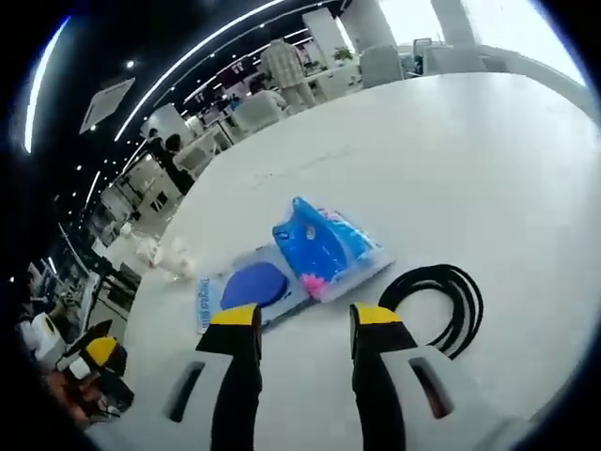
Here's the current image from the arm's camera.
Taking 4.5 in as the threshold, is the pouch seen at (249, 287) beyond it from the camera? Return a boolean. True
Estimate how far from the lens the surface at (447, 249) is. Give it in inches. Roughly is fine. The camera is 7 in from the surface at (447, 249).
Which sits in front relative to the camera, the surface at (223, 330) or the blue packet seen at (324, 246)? The surface at (223, 330) sits closer.
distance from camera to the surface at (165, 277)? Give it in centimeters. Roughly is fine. I'd estimate 41 cm.
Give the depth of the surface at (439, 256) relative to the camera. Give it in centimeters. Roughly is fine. I'd say 18 cm.
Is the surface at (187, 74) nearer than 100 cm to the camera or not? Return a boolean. False
